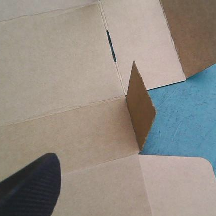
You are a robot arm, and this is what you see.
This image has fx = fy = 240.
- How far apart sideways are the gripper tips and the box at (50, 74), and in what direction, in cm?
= left: 15
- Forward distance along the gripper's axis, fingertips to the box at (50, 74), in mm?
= 285
